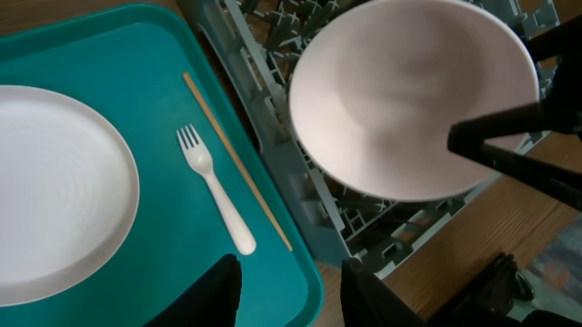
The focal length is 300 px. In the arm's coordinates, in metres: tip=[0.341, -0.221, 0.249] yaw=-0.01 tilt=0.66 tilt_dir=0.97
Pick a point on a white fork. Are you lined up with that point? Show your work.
White fork: at (198, 158)
Where the gripper would land if lowered vertically: (200, 210)
Error right in the picture ≈ -0.005 m
Error up in the picture ≈ 0.057 m
Picture right, in the arm's axes = (cos(yaw), sin(yaw)) = (cos(-0.01), sin(-0.01)) = (1.000, -0.010)
Picture up, in the arm's axes = (-sin(yaw), cos(yaw)) = (0.010, 1.000)
Move = error right × picture right + error up × picture up = -0.005 × (1.000, -0.010) + 0.057 × (0.010, 1.000) = (-0.004, 0.057) m
New position = tip + move = (0.341, -0.221) + (-0.004, 0.057) = (0.337, -0.164) m
Length of the move = √((-0.004)² + 0.057²) = 0.057 m
Lined up (within 0.02 m)? 0.057 ≥ 0.02, so no
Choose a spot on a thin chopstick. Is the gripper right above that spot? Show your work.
Thin chopstick: at (196, 94)
Where the gripper would land if lowered vertically: (200, 210)
Error right in the picture ≈ -0.008 m
Error up in the picture ≈ 0.129 m
Picture right, in the arm's axes = (cos(yaw), sin(yaw)) = (cos(-0.01), sin(-0.01)) = (1.000, -0.010)
Picture up, in the arm's axes = (-sin(yaw), cos(yaw)) = (0.010, 1.000)
Move = error right × picture right + error up × picture up = -0.008 × (1.000, -0.010) + 0.129 × (0.010, 1.000) = (-0.007, 0.129) m
New position = tip + move = (0.341, -0.221) + (-0.007, 0.129) = (0.334, -0.092) m
Length of the move = √((-0.007)² + 0.129²) = 0.129 m
Lined up (within 0.02 m)? 0.129 ≥ 0.02, so no
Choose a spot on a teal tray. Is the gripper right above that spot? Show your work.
Teal tray: at (110, 57)
Where the gripper would land if lowered vertically: (200, 210)
Error right in the picture ≈ -0.095 m
Error up in the picture ≈ 0.158 m
Picture right, in the arm's axes = (cos(yaw), sin(yaw)) = (cos(-0.01), sin(-0.01)) = (1.000, -0.010)
Picture up, in the arm's axes = (-sin(yaw), cos(yaw)) = (0.010, 1.000)
Move = error right × picture right + error up × picture up = -0.095 × (1.000, -0.010) + 0.158 × (0.010, 1.000) = (-0.093, 0.159) m
New position = tip + move = (0.341, -0.221) + (-0.093, 0.159) = (0.248, -0.062) m
Length of the move = √((-0.093)² + 0.159²) = 0.184 m
Lined up (within 0.02 m)? 0.184 ≥ 0.02, so no
